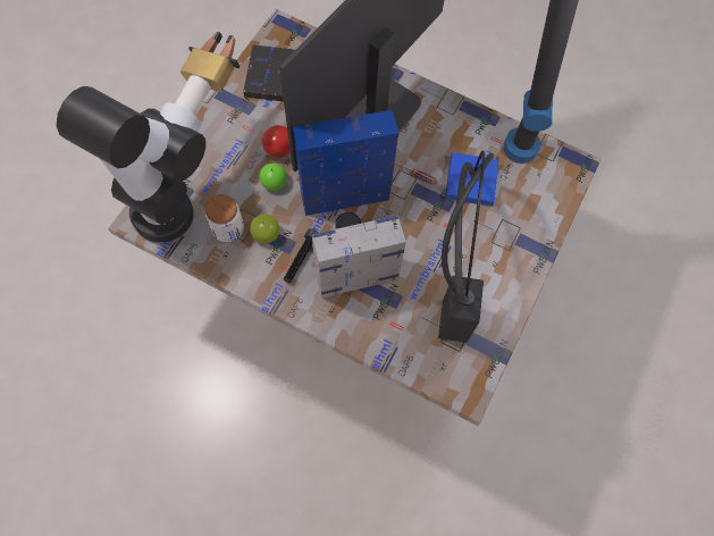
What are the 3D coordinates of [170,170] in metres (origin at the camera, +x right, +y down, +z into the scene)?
(-0.346, -0.181, 1.296)

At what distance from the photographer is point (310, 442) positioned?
195.7 cm

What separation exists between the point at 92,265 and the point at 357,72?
115.3cm

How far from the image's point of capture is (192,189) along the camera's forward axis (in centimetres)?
157.2

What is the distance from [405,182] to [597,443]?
99.5 centimetres

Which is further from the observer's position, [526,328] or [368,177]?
[526,328]

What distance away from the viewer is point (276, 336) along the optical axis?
2.071 m

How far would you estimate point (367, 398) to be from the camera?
6.584ft

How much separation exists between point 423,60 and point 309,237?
1.224 meters

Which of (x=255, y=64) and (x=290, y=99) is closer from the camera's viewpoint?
(x=290, y=99)

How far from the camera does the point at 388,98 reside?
1.665 metres

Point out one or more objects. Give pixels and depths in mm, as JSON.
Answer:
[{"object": "box", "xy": [359, 256], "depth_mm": 1316}, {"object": "bolt", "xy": [300, 256], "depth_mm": 1492}, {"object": "jar", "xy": [224, 218], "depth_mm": 1431}]

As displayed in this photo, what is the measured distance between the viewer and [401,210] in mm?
1563

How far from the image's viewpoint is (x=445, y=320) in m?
1.349

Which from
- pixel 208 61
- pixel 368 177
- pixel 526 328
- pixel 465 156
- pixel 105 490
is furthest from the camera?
pixel 526 328

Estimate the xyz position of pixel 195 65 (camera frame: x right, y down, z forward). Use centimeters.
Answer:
(-31.5, -39.7, 135.8)

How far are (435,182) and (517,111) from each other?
3.142 feet

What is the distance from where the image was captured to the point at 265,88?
1.653m
